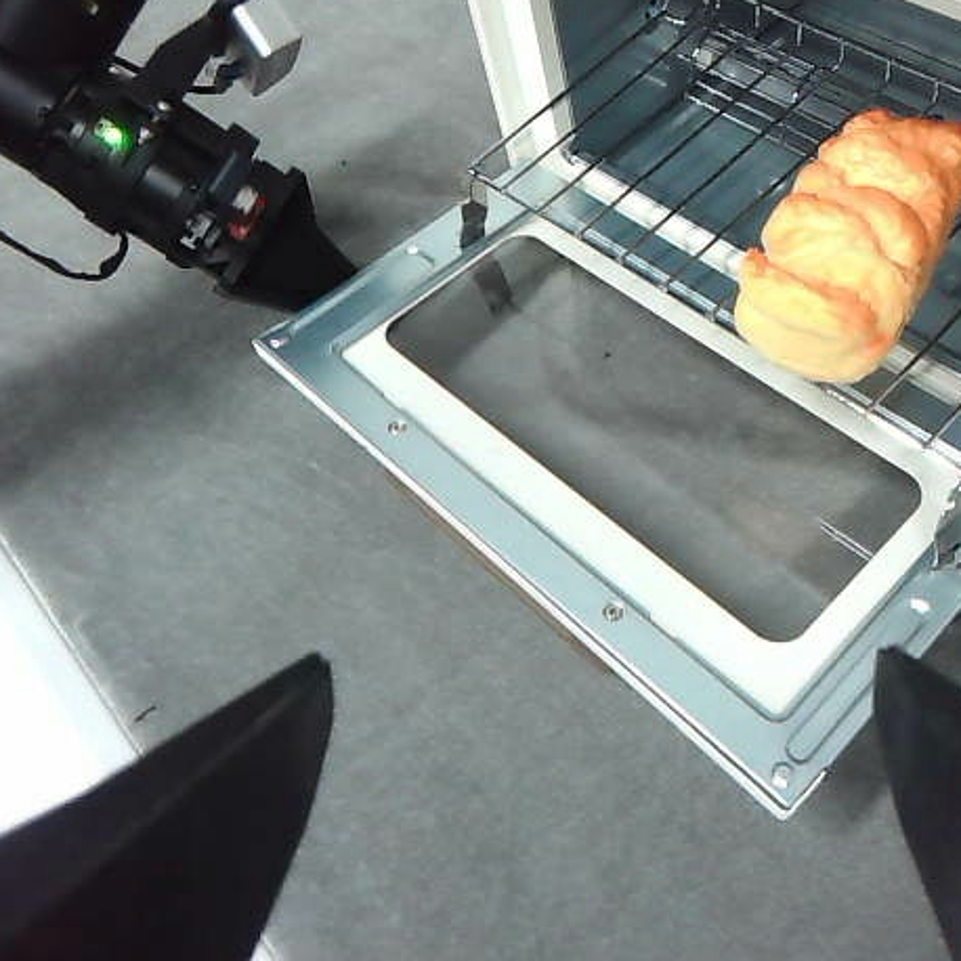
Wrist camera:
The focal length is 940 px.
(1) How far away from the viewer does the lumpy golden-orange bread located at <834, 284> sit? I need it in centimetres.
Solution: 29.4 centimetres.
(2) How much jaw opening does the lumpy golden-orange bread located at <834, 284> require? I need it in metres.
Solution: 0.054 metres.
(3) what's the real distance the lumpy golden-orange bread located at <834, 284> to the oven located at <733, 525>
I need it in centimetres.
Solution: 12.8 centimetres.
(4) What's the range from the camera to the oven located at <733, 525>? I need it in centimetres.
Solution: 39.0 centimetres.
